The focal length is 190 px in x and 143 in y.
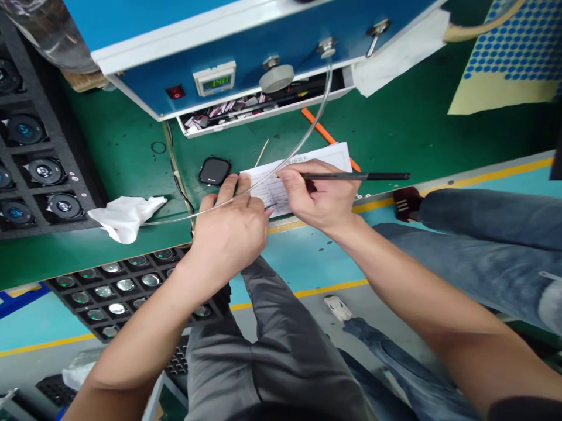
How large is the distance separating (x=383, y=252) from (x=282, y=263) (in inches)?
39.33

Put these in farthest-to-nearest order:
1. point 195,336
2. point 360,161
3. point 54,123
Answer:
point 195,336 > point 360,161 > point 54,123

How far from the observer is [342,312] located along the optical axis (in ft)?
4.434

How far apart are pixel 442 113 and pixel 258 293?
733 mm

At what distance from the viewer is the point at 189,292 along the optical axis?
6.65 inches

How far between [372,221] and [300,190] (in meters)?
1.081

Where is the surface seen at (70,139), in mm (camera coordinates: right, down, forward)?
(-248, -116, 162)

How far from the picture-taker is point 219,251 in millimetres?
179

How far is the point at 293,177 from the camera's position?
0.750ft

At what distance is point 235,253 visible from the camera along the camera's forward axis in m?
0.185

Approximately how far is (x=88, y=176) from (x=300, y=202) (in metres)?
0.275

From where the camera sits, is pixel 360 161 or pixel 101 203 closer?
pixel 101 203

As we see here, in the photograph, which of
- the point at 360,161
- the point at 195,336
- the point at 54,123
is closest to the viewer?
the point at 54,123

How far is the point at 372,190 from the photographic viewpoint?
1.080 ft

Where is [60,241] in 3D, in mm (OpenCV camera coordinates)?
(-365, 71, 219)

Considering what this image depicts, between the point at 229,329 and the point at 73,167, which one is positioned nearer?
the point at 73,167

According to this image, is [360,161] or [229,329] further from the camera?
[229,329]

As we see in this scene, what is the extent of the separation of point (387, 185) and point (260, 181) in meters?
0.180

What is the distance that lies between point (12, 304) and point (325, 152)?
1.626 m

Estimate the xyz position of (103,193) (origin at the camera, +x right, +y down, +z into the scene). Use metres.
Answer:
(-0.248, -0.033, 0.207)

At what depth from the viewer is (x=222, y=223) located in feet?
0.628

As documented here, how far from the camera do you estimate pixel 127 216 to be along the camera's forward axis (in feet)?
0.676

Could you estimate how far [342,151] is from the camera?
288mm
